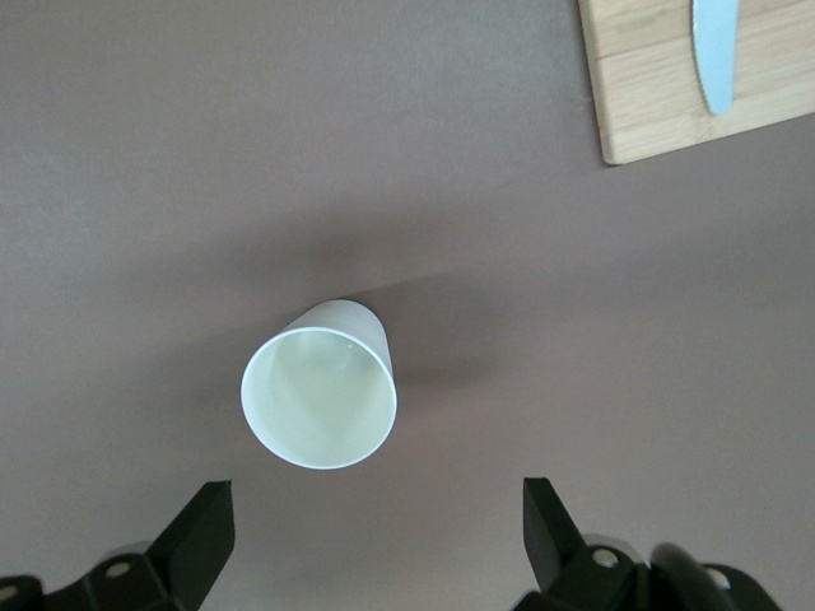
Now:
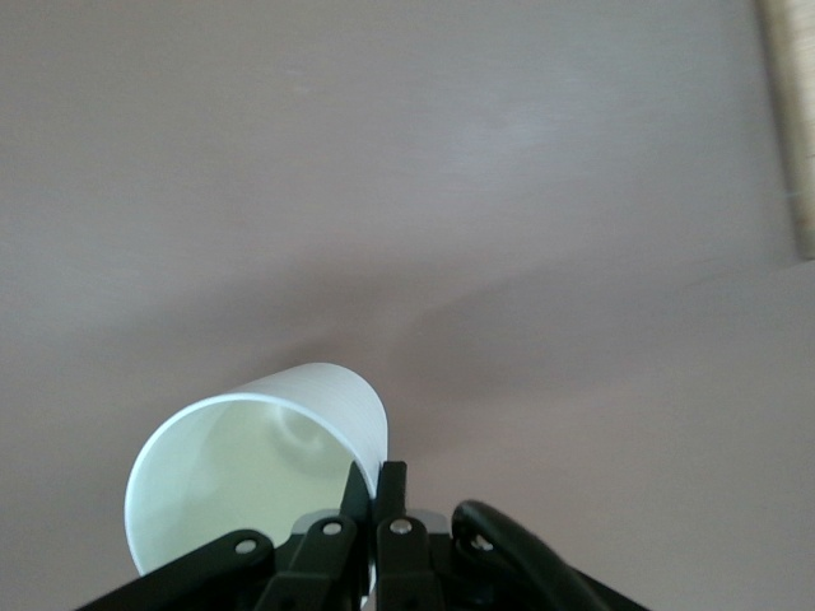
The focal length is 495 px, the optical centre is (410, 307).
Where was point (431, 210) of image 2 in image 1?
[237, 98]
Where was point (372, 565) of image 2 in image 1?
on the gripper
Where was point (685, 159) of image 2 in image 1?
[487, 54]
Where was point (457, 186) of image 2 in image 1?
[262, 73]
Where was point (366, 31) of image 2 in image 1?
out of view
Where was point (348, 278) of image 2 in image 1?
[160, 164]
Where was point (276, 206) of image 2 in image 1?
[83, 87]
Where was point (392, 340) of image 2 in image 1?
[208, 228]
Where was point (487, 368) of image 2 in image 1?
[300, 259]
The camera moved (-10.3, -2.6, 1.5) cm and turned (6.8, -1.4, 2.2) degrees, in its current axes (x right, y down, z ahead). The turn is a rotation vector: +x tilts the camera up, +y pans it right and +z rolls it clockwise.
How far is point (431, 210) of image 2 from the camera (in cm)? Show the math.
Match in image 1: (237, 98)
Lens distortion: small
Corrected for the turn = (237, 98) rotated by (-6.8, 1.4, -2.2) degrees = (251, 172)
Parallax in x = 251 - 431 = -180 px
Pixels from centre = 251 - 410 = -159 px
Depth = (focal length × move right - pixels from centre × move ahead) / parallax = (495 × (-10.3) - (-159) × 1.5) / (-180) = (-5098.5 - (-238.5)) / (-180) = -4860 / (-180) = 27.0 cm
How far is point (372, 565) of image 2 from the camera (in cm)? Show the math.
Match in image 1: it moves with the camera, so can't triangulate
Depth by eye ≈ 13.0 cm
